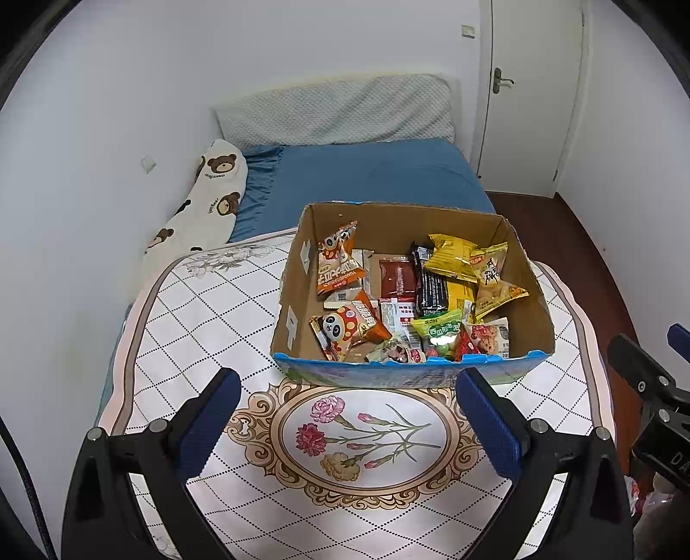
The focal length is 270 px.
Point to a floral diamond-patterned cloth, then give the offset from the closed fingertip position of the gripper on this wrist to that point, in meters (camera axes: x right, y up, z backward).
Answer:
(207, 319), offset (-0.223, -0.013, -0.262)

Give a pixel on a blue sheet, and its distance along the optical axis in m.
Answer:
[371, 177], 1.206 m

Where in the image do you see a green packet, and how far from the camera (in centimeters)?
(438, 330), 34.2 centimeters

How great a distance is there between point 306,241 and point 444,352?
26.3 centimetres

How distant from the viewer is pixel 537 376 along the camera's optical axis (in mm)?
335

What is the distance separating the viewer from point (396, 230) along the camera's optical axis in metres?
0.43

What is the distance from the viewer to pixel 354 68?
121.9 cm

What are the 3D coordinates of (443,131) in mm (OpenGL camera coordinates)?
(657, 1046, -1428)

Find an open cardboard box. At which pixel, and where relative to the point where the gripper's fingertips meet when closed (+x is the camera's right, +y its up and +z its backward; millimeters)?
(298,276), offset (-64, 54, -242)

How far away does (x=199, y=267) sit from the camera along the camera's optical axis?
0.46 meters

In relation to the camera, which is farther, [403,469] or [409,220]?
[409,220]

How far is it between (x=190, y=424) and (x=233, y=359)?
1.048ft

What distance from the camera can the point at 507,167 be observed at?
1.75 m

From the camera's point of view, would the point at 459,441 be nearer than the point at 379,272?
Yes

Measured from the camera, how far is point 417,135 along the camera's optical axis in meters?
1.46

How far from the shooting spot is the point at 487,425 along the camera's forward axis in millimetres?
82

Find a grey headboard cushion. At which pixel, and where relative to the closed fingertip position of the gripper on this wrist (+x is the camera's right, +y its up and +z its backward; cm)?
(337, 112), offset (-4.3, 116.2, -127.7)

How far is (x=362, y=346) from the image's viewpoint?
0.34m

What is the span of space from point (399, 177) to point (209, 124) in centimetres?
136.7

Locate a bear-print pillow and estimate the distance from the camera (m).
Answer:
(207, 203), 1.187 m

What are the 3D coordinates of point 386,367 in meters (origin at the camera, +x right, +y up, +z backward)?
(0.044, -0.081, -0.265)

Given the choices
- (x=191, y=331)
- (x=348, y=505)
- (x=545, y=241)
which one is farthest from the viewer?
(x=545, y=241)

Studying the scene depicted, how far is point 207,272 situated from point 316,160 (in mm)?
1189
